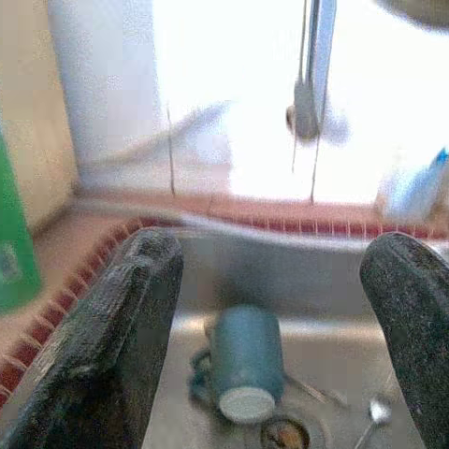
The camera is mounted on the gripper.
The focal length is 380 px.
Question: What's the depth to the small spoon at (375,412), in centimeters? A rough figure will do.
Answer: Around 40 cm.

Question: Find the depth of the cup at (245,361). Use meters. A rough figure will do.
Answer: Around 0.37 m.

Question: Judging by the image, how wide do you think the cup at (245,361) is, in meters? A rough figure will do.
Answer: Around 0.09 m.

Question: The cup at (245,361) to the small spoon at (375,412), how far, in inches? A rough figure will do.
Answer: Around 6 in.

